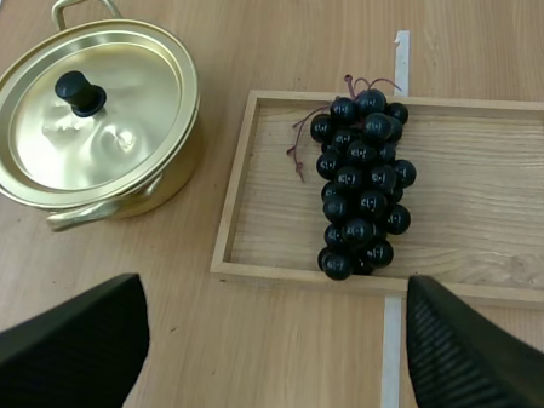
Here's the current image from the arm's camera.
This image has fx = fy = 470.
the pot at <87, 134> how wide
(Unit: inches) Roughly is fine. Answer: 7 in.
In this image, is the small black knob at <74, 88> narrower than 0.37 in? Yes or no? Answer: No.
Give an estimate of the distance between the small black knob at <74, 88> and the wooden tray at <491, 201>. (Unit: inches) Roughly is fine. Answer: 12 in.
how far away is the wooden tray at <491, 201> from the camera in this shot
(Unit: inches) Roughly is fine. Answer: 14 in.
